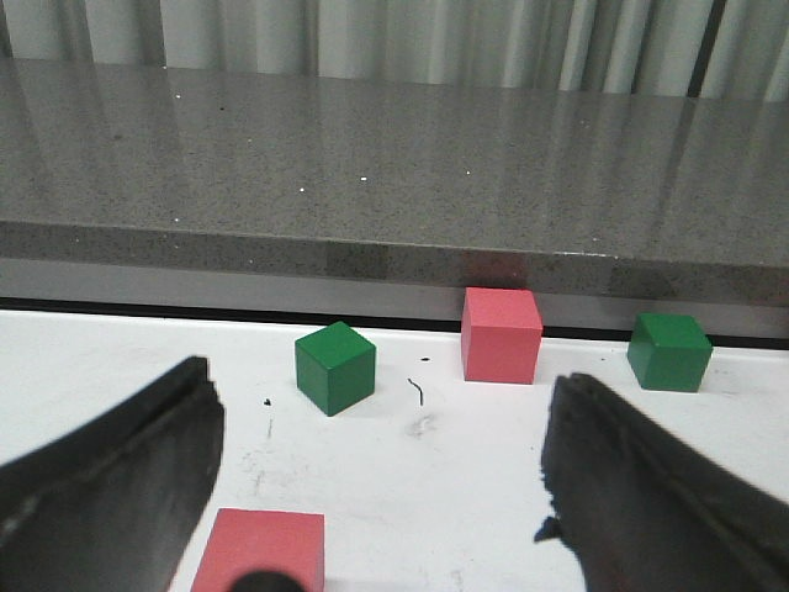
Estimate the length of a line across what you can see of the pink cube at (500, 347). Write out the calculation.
Physical span: about 8.3 cm
Endpoints: (498, 382), (504, 288)
Span in the image = sqrt((504 - 498)^2 + (382 - 288)^2) = 94 px
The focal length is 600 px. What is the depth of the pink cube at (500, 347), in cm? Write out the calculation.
Depth = focal length * physical span / span in the image = 600 * 8.3 / 94 = 53.0 cm
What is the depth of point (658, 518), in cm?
8.0
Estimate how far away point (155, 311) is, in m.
0.593
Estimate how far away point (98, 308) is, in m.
0.593
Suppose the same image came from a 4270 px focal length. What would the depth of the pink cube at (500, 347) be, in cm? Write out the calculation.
Depth = focal length * physical span / span in the image = 4270 * 8.3 / 94 = 377.0 cm
